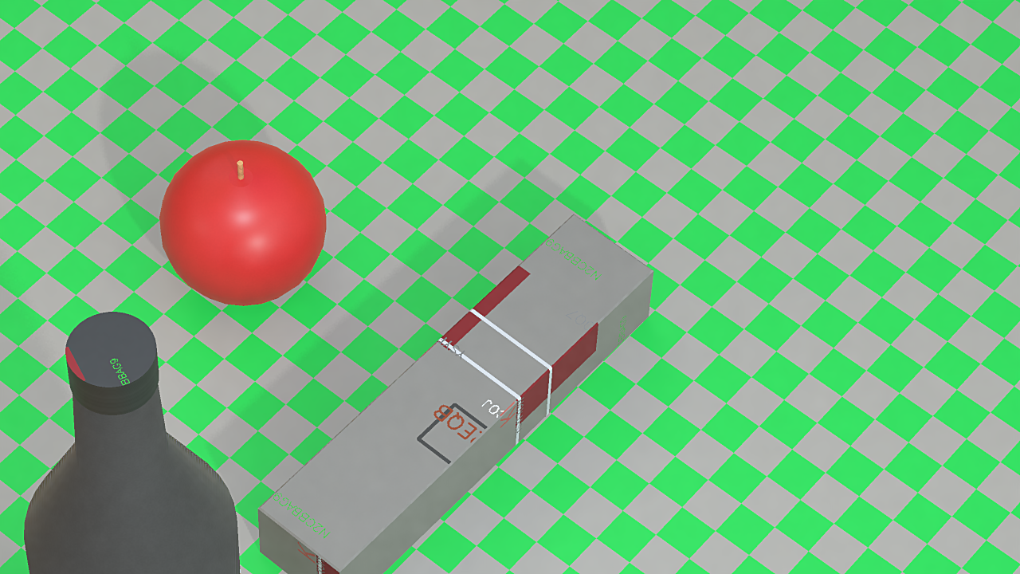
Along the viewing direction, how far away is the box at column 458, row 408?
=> 1.45 m.
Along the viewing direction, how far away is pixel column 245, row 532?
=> 1.46 m.
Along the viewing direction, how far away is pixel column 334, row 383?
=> 1.50 m.
